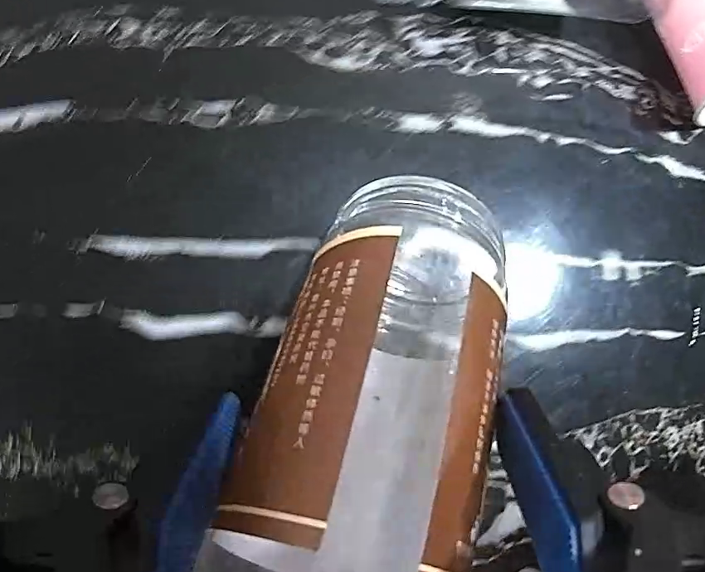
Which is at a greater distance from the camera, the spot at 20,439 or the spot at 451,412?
the spot at 20,439
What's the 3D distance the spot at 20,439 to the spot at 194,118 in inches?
6.0 in
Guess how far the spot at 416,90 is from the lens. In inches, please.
7.8 in
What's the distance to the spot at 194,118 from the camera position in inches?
7.5 in
